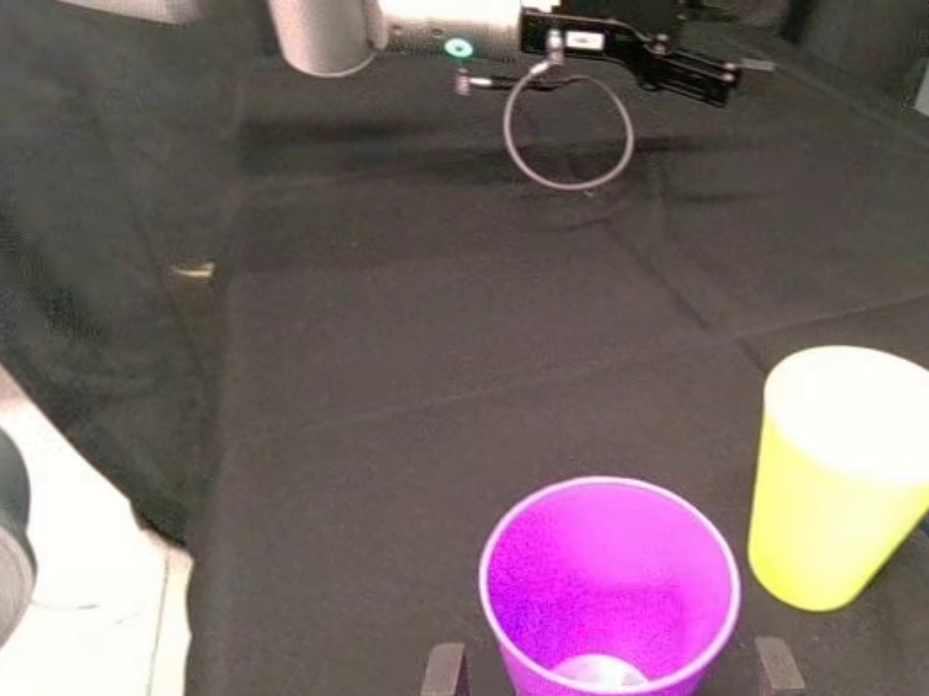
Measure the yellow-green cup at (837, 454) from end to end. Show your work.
True size ≈ 9.2 cm
Edge pixels: (749, 560), (914, 364)
Size in the image = √((914 − 749)² + (560 − 364)²) = 256 px
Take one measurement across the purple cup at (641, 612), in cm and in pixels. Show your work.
True size ≈ 6.0 cm
Edge pixels: (507, 662), (739, 577)
Size in the image = √((739 − 507)² + (662 − 577)²) = 247 px
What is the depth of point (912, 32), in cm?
78.8
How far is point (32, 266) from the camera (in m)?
0.875
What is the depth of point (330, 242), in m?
0.450
